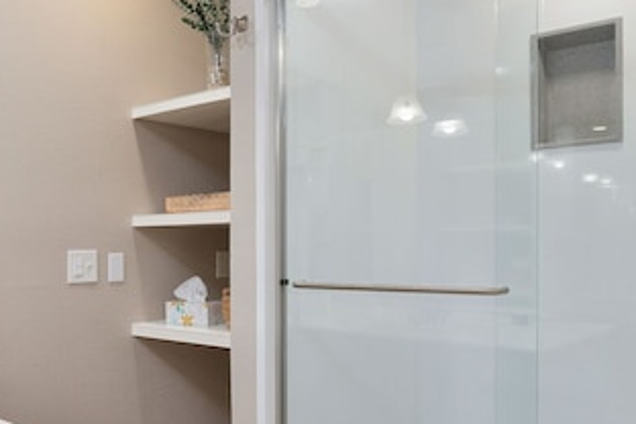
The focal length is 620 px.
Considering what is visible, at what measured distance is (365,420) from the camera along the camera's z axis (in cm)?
220

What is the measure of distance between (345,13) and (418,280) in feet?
3.00

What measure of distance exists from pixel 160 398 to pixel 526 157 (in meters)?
1.75

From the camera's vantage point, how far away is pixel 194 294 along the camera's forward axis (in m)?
2.48

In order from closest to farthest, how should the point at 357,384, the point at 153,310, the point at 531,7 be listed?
the point at 531,7
the point at 357,384
the point at 153,310

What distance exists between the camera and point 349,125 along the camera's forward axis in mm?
2155

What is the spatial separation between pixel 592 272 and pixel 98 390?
184 centimetres

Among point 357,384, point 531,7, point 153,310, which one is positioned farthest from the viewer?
point 153,310

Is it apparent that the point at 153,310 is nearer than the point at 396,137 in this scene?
No

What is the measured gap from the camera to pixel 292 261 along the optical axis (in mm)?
2009

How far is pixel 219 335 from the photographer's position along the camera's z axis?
2163mm

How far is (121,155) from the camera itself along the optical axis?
2485 mm

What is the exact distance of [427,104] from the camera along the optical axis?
6.98 feet

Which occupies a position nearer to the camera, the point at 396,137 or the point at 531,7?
the point at 531,7

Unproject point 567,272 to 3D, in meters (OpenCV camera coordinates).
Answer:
(0.83, 0.21, 2.10)

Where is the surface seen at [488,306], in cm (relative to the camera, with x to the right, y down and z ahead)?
(51, 29, 189)

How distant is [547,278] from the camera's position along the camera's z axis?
2075mm

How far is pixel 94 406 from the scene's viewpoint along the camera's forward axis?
2.33m

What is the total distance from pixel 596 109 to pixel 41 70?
188 cm

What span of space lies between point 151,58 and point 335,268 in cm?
126

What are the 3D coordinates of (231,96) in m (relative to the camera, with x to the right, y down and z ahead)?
(-0.28, -0.37, 2.03)

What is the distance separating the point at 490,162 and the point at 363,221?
1.52 ft

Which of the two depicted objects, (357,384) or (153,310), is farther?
(153,310)
